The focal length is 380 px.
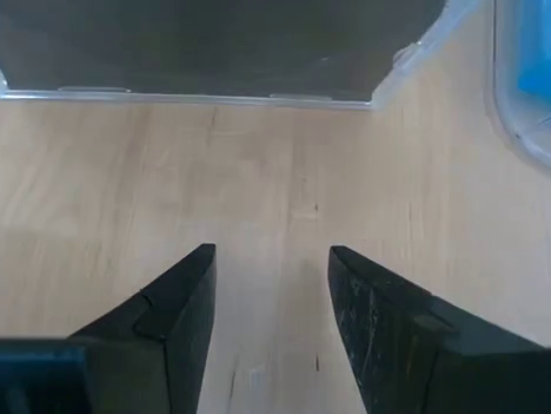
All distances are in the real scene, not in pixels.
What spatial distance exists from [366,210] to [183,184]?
61 mm

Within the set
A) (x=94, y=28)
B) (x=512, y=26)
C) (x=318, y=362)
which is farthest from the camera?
(x=512, y=26)

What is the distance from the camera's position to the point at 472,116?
157 mm

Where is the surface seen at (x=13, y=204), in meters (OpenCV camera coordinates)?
(-0.074, -0.001, 0.101)

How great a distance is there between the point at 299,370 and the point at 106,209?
7.2 centimetres

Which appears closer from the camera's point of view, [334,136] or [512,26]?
[334,136]

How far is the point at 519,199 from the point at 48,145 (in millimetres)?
163

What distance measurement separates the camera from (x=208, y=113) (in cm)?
12.6

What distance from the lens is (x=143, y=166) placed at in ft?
0.376

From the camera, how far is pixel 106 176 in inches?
4.36

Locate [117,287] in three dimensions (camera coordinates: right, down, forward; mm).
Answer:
(-44, 22, 101)

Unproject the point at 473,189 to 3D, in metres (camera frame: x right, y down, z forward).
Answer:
(0.071, -0.006, 0.145)

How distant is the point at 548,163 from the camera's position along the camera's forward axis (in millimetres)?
158

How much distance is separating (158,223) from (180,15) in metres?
0.056

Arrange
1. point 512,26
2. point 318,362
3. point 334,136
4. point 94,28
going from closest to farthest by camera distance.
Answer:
point 94,28, point 318,362, point 334,136, point 512,26

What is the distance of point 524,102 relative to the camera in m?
0.165

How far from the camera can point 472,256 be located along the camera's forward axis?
0.445 ft

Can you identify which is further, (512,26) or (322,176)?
(512,26)

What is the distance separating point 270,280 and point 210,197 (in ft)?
0.102

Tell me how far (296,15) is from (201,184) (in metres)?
0.054

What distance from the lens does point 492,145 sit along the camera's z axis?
0.506 ft

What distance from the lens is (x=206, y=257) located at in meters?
0.096

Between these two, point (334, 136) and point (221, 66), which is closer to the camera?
point (221, 66)
